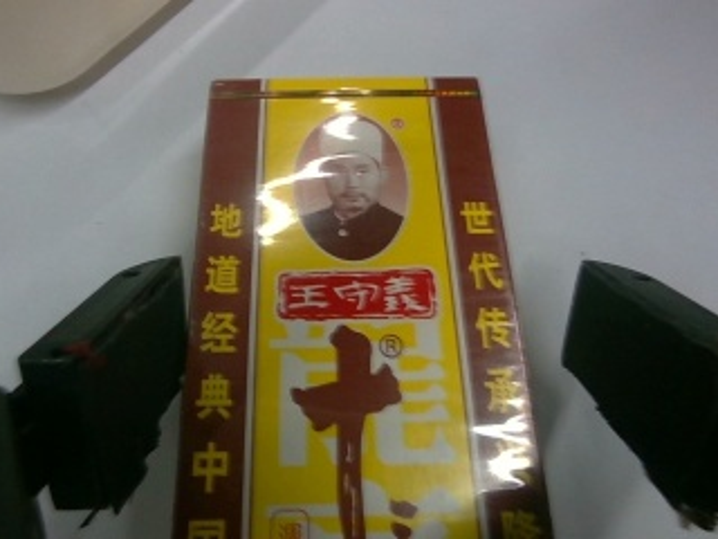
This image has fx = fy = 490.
the spot at pixel (194, 178) to the spot at pixel (61, 443) depth separation (centimetres) = 6
farther item, the spot at pixel (218, 457) vs the spot at pixel (479, 70) = spot at pixel (479, 70)
front-most of the spot at pixel (360, 337), the spot at pixel (25, 104) = spot at pixel (360, 337)
depth reading for the spot at pixel (272, 391) (centimetres) = 8
est. distance the spot at pixel (61, 443) to the spot at pixel (479, 70) (centimetres) = 13
